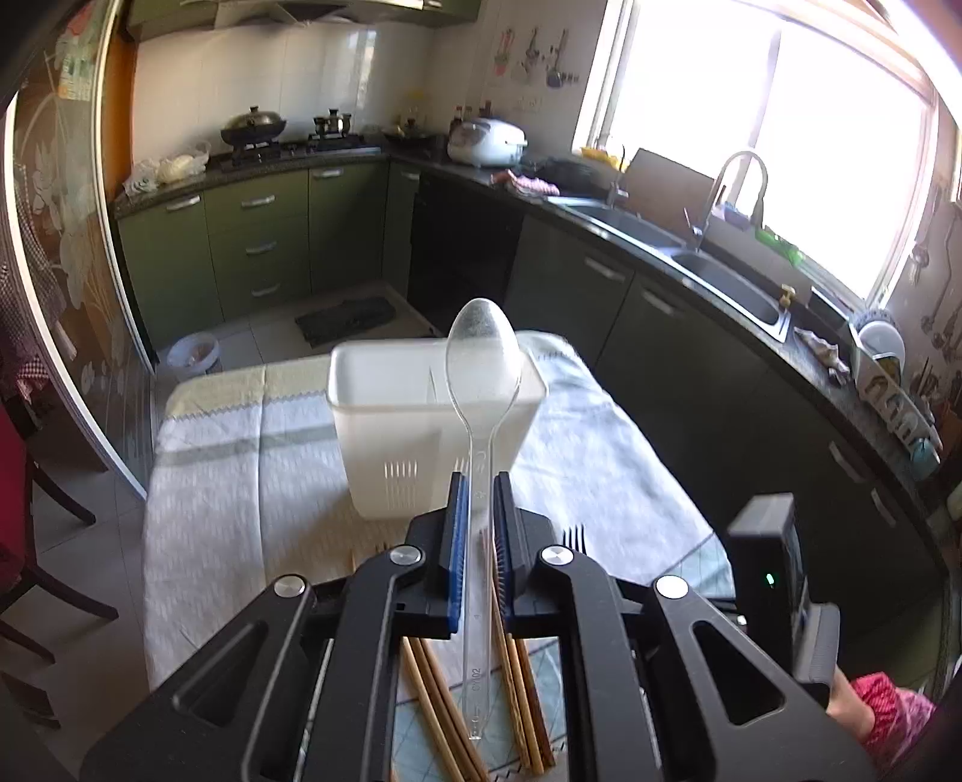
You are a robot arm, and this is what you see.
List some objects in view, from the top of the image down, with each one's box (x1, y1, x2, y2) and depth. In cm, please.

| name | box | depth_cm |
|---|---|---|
| black wok with lid | [221, 106, 286, 148] | 105.1 |
| white rice cooker | [447, 119, 527, 167] | 124.3 |
| stainless steel sink | [548, 198, 790, 342] | 99.8 |
| dark floor mat | [295, 297, 397, 348] | 173.9 |
| white trash bin | [166, 333, 222, 382] | 121.0 |
| white plastic container | [327, 339, 547, 519] | 23.7 |
| metal fork | [562, 525, 587, 555] | 33.9 |

